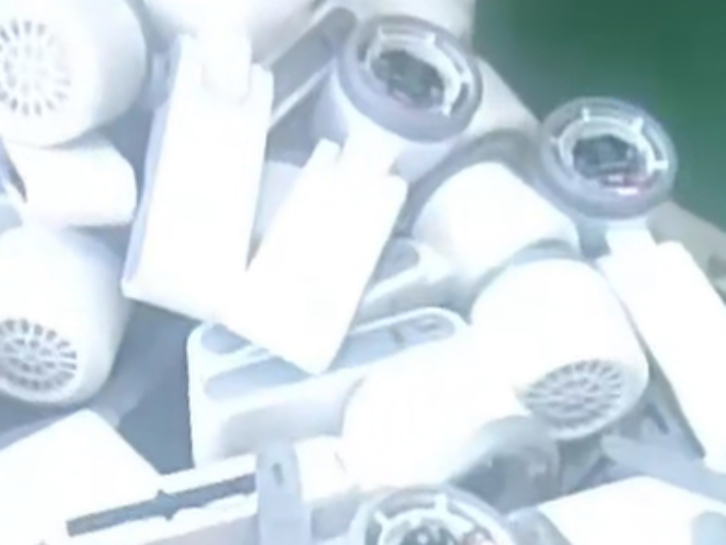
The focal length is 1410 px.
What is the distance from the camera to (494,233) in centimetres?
56.1

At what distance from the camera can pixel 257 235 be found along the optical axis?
51.0 cm

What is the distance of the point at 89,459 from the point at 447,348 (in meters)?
0.133

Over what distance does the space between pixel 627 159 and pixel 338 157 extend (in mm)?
131

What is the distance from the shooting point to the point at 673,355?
55.2 cm

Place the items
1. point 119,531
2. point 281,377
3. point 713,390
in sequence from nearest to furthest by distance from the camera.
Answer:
1. point 119,531
2. point 281,377
3. point 713,390

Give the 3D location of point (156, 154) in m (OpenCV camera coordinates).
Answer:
(-0.075, -0.043, 0.504)

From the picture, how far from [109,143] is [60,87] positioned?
3.7 centimetres

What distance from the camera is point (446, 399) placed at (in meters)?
0.497

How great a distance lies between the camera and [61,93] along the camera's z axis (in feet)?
1.642

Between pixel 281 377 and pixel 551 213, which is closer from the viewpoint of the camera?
pixel 281 377

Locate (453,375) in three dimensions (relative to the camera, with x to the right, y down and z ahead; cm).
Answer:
(3.2, 3.7, 50.2)

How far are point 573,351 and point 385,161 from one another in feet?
0.336

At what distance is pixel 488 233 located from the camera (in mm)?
561

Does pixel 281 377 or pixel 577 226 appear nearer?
pixel 281 377

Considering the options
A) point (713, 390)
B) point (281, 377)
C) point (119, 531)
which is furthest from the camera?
point (713, 390)

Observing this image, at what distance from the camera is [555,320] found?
526 millimetres

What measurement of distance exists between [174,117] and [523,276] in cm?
14.6

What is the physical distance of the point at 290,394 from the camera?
488 mm

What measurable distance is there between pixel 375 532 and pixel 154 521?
0.236 ft

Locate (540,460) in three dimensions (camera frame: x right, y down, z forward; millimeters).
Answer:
(59, 63, 476)

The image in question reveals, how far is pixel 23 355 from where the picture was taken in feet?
1.655
